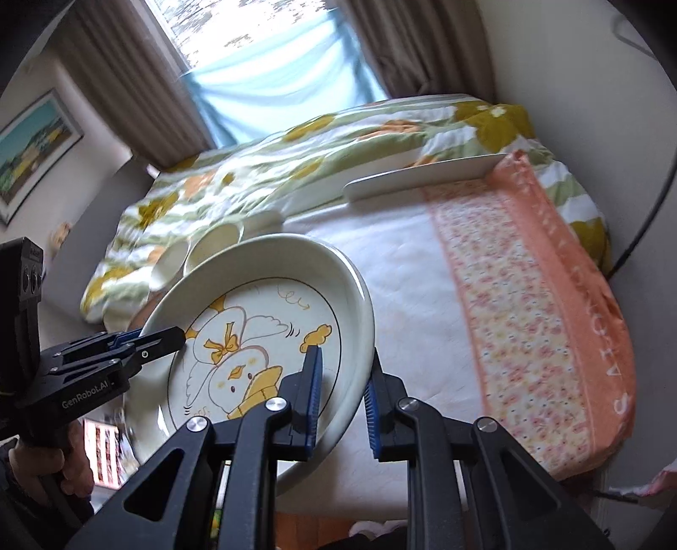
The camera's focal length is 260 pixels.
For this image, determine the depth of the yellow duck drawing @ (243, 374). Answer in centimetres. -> 14.6 centimetres
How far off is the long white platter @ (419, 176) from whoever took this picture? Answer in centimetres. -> 33.6 centimetres
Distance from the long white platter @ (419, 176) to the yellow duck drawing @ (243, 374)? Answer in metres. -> 0.336 metres
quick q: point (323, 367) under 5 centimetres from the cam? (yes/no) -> No
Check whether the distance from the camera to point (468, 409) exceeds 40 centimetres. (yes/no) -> No
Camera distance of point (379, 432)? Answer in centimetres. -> 7.0 centimetres
